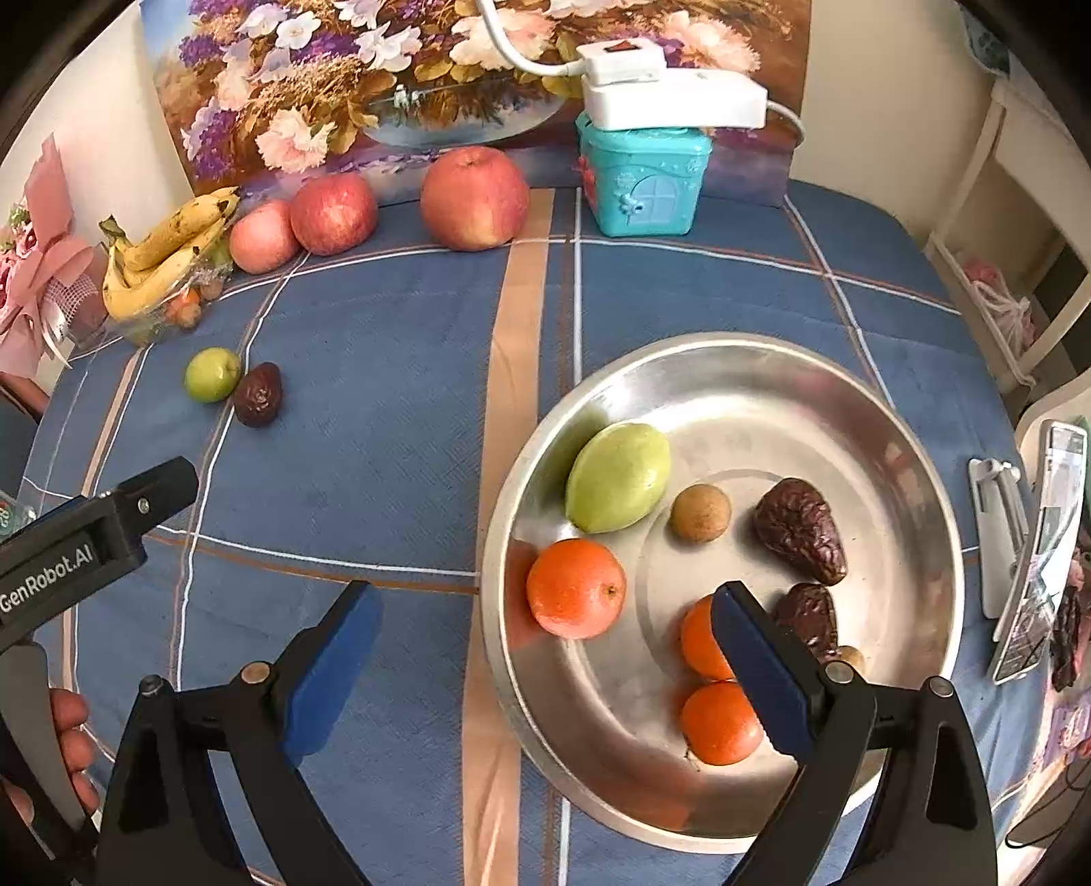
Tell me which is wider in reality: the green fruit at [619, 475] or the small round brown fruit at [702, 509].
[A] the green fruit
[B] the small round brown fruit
[A]
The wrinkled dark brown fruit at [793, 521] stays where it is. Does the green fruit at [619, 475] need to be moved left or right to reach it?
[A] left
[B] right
[B]
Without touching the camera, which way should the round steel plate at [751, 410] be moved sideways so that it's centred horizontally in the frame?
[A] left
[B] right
[A]
